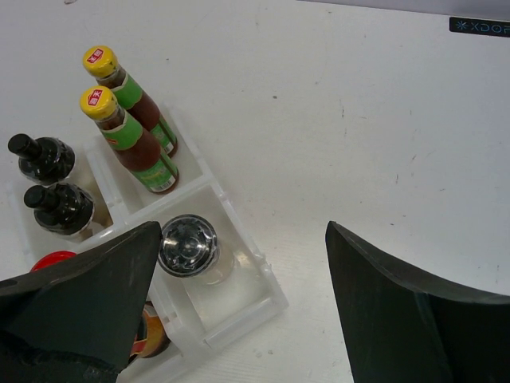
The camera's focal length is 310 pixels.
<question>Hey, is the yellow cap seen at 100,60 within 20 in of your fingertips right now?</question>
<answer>Yes.</answer>
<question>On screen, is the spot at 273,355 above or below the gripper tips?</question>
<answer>Below.</answer>
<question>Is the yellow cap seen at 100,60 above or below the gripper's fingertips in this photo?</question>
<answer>Above.</answer>
